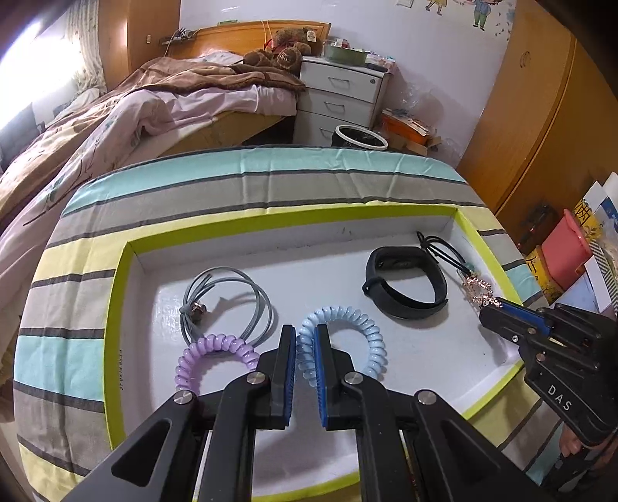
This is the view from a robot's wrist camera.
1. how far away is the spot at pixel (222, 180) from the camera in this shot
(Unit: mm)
215 mm
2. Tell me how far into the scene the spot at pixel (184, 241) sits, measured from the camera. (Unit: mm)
140 mm
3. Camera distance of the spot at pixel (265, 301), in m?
0.144 m
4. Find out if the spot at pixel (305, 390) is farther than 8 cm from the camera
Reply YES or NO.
YES
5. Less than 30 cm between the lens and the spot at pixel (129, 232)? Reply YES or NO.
YES
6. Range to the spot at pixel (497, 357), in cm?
13.9 cm
